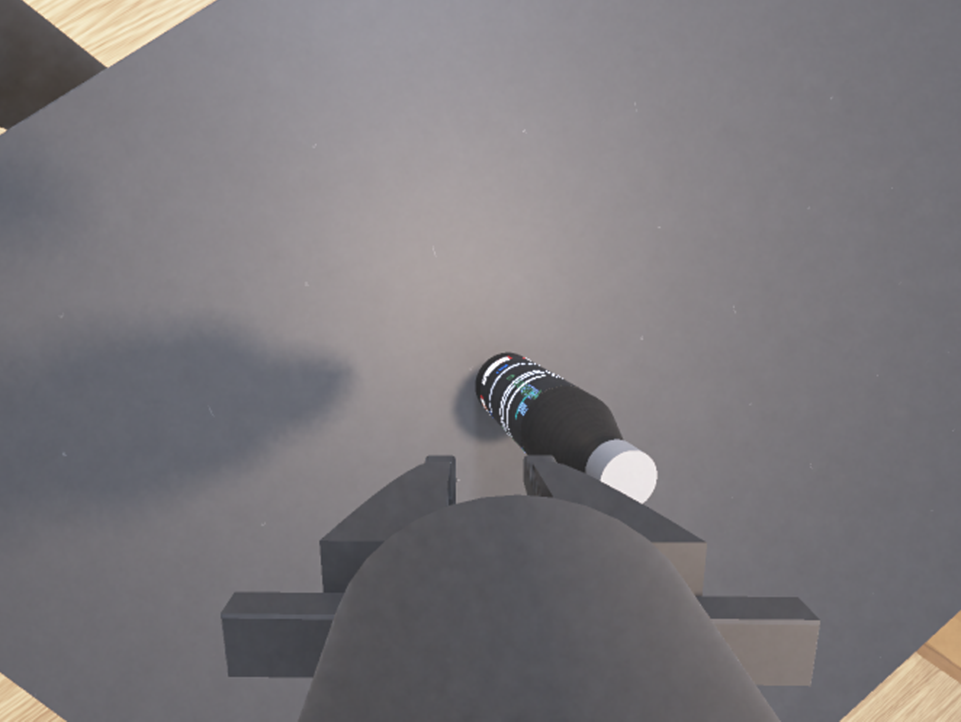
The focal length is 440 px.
the bottle seen at (562, 423) offset left or right of the gripper: right by 1.8 inches
sideways and up-down fingertip shift to the spot at (79, 651): left by 11.5 inches, down by 8.8 inches
tool-frame up/down offset to the spot at (545, 254): up by 2.6 inches
the spot at (545, 254) left-right relation to gripper: right
forward reach from fingertips to the bottle seen at (562, 423): 3.8 inches
